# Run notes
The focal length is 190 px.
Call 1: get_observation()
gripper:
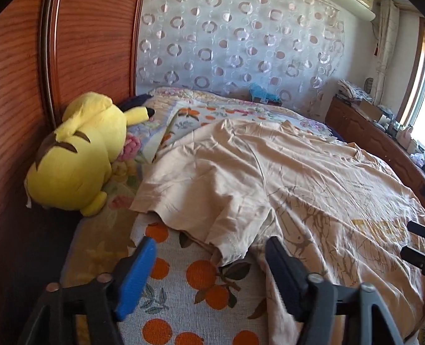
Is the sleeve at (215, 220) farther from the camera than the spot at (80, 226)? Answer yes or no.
no

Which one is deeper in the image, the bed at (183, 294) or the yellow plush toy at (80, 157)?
the yellow plush toy

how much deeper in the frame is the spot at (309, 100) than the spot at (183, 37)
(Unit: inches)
roughly 13 inches

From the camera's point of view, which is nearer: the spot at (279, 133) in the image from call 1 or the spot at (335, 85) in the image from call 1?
the spot at (279, 133) in the image from call 1

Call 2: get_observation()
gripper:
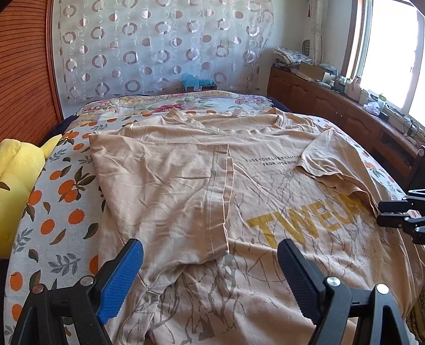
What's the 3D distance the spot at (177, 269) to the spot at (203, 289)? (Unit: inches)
roughly 1 inch

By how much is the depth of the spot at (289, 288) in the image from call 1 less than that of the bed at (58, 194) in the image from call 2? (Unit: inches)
4 inches

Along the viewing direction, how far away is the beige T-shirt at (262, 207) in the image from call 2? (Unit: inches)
roughly 8 inches

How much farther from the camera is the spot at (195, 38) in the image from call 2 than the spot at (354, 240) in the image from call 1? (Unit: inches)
56 inches

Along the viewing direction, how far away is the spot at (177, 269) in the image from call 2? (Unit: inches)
roughly 5 inches

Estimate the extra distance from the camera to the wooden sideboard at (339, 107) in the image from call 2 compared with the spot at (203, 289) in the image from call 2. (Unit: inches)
roughly 45 inches

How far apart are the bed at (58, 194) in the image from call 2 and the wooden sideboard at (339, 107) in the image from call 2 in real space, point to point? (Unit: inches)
roughly 68 inches

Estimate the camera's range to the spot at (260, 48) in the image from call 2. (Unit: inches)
roughly 70 inches

